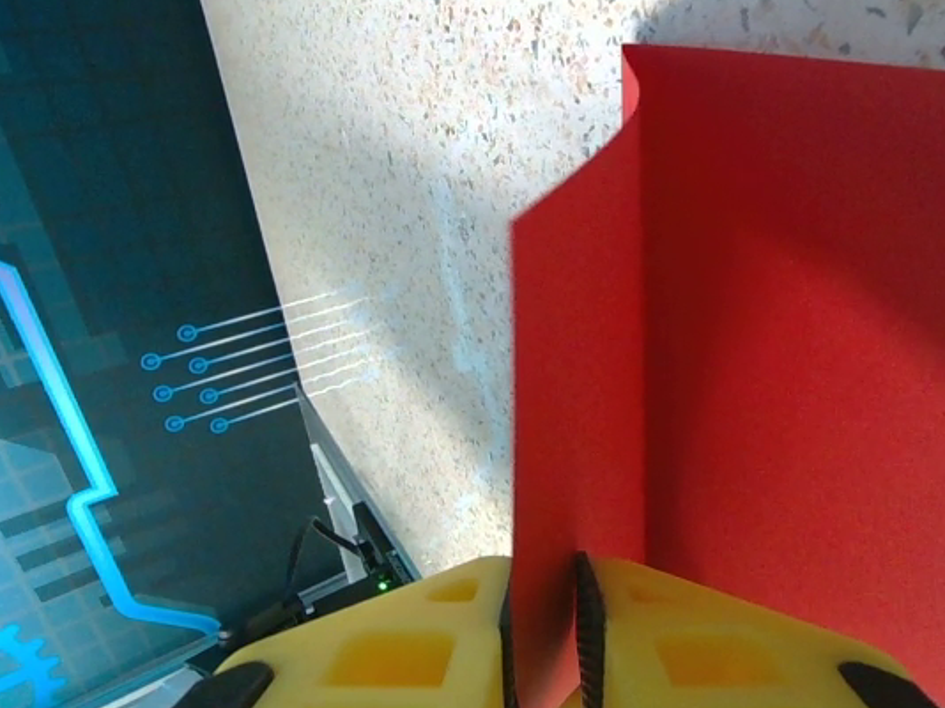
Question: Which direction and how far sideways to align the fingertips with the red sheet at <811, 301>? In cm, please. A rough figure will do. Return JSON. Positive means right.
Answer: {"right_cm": 4}

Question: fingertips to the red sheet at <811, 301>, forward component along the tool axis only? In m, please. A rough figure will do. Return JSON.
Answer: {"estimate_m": 0.04}

